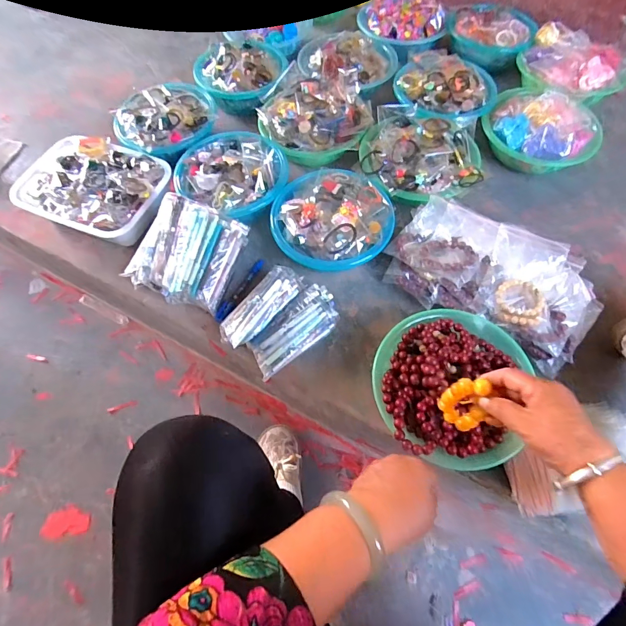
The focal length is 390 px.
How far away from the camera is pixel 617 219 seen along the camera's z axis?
80.1cm

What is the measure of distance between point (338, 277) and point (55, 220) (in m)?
0.57

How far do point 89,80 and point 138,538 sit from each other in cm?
111.0

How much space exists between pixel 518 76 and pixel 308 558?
1.17m

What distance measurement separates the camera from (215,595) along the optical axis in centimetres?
27.5

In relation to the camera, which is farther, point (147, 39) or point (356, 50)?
point (147, 39)

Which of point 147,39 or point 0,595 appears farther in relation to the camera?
point 147,39

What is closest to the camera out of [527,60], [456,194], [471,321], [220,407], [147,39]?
[471,321]

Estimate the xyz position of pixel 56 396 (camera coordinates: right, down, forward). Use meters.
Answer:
(-0.555, 0.182, 0.837)

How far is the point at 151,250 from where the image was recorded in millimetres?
654

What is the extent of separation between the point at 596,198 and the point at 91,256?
1.06 metres

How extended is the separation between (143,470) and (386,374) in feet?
1.19

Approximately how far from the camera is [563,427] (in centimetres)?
32.7

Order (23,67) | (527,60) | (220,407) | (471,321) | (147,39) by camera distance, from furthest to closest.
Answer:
(147,39) > (23,67) > (527,60) > (220,407) > (471,321)

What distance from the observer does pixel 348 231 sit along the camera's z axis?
68.6 centimetres

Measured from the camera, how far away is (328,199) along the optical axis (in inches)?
28.78

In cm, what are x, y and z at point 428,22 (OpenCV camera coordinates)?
(29.7, -74.7, 99.6)

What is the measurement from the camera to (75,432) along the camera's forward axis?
0.80 metres

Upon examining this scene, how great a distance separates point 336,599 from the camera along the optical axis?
29.2cm

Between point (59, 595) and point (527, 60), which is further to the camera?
point (527, 60)

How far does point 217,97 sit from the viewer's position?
91.0cm

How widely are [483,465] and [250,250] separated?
21.87 inches

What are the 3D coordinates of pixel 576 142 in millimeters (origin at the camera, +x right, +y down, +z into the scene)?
(537, -348, 788)
